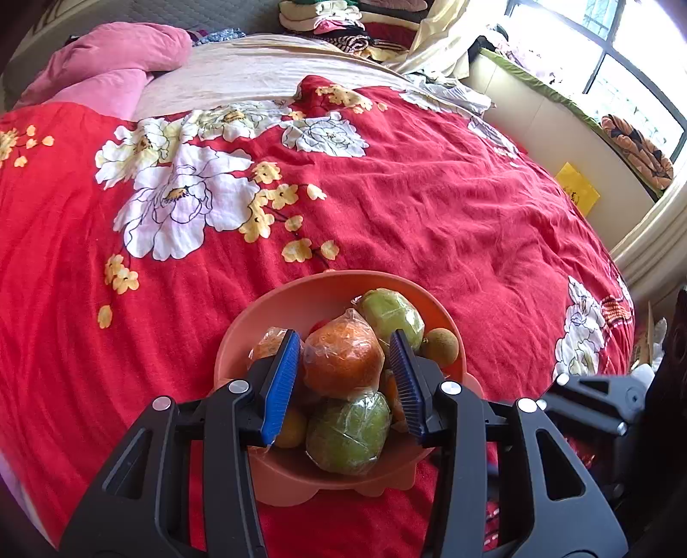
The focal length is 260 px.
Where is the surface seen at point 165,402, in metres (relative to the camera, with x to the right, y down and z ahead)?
(-0.057, 0.041, 0.064)

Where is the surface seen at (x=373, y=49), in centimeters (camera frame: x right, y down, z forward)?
(17.9, -130.3, 111.1)

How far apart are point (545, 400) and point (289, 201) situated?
0.772 ft

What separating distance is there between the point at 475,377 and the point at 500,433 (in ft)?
0.35

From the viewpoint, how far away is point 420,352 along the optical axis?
0.15 metres

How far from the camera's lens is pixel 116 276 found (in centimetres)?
14.9

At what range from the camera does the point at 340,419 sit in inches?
4.66

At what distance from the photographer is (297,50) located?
2.212ft

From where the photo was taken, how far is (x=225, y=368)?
13.2 cm

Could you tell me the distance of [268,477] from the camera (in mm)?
106

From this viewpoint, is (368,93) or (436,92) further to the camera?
(436,92)

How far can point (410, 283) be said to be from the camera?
0.581 ft

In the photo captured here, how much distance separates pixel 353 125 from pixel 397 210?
16.2 cm

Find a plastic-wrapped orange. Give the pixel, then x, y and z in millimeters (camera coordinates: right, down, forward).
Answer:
[344, 365], at (1, 34, 95)

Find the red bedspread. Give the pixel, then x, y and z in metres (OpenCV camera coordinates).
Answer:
[430, 207], at (0.087, -0.067, 0.247)

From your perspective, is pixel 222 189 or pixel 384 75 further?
pixel 384 75

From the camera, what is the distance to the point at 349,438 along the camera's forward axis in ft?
0.37

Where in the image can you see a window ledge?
(581,118)

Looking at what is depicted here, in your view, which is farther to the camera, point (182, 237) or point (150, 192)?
point (150, 192)

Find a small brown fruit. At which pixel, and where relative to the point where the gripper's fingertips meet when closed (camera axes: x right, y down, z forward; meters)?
(443, 342), offset (0.062, 0.007, 0.021)

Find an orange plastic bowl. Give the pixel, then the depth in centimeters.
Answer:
[310, 292], 16.8 centimeters

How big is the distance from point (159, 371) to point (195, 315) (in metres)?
0.05
